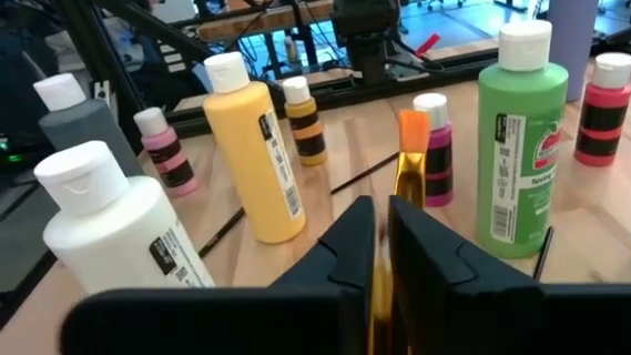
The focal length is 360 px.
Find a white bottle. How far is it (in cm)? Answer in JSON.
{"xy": [125, 241], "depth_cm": 15.3}
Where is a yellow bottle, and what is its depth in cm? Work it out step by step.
Location: (255, 163)
Edges: (222, 54), (279, 243)
Size in the image = √((279 - 222)² + (243 - 54)²) = 197 px
True size ≈ 16.4 cm
Depth = focal length · true size / size in the image = 360 · 16.4 / 197 = 30.0 cm
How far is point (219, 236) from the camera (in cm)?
33.6
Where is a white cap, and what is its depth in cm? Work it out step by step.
Location: (525, 47)
Edges: (525, 21), (525, 70)
Size in the image = 70 - 21 = 49 px
True size ≈ 2.9 cm
Depth = focal length · true size / size in the image = 360 · 2.9 / 49 = 21.3 cm
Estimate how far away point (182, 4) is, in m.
1.637
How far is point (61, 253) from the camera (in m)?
0.150
